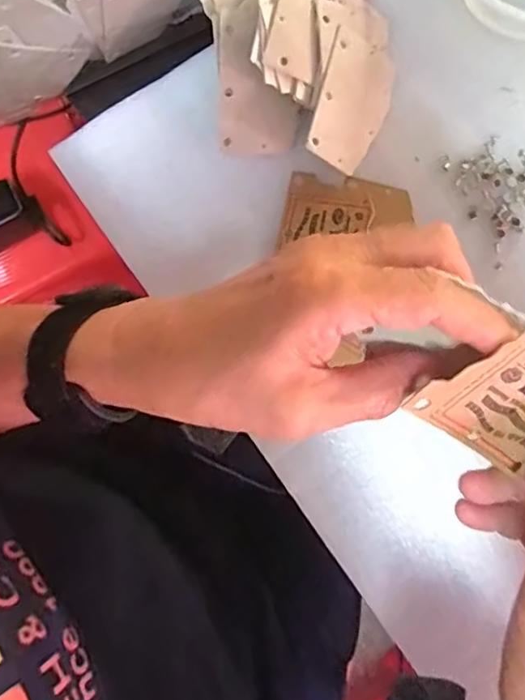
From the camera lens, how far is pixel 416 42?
350mm

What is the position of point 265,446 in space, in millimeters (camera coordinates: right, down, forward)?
(6, 45, 344)

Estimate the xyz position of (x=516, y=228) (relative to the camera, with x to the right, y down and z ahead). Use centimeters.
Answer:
(16.0, -7.9, 33.0)

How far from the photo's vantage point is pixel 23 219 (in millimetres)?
635

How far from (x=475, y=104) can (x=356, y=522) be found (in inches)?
10.59

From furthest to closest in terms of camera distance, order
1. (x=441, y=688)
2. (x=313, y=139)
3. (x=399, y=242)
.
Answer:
(x=313, y=139)
(x=441, y=688)
(x=399, y=242)

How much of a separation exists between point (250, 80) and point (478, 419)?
231 millimetres

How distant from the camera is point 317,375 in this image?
8.39 inches

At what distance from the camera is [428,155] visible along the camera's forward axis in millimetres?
342

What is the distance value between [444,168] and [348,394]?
0.657 ft

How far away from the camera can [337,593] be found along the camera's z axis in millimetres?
489

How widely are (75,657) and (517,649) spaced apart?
171mm

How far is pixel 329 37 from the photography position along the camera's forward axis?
1.017ft

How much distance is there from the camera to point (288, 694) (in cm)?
42.2

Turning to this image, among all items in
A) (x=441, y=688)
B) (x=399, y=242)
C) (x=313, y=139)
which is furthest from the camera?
(x=313, y=139)

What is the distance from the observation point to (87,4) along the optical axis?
30.3 centimetres

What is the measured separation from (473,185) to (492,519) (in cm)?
19.3

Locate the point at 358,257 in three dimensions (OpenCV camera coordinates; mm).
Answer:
(36, -37, 201)

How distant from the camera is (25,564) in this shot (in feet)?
0.910

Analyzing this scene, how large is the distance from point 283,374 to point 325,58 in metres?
0.212

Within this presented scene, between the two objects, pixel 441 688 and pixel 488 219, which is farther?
pixel 488 219

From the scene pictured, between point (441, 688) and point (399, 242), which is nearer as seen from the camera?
point (399, 242)
